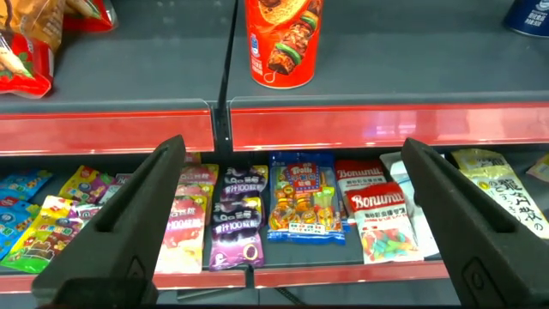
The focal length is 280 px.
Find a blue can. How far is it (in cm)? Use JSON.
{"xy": [527, 21], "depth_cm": 30.8}
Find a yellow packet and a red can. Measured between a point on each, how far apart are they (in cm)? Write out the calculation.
Yellow packet: pixel (473, 159), depth ≈ 65.0 cm
Red can: pixel (283, 21), depth ≈ 19.8 cm
Gap in the image plane ≈ 47.9 cm
Depth gap = 65.0 − 19.8 = 45.2 cm
Straight-line distance = √(gap in the image plane² + depth gap²) = √(47.9² + 45.2²) = 65.9 cm
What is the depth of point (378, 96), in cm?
23.2
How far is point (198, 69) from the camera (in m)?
0.262
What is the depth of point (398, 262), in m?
0.520
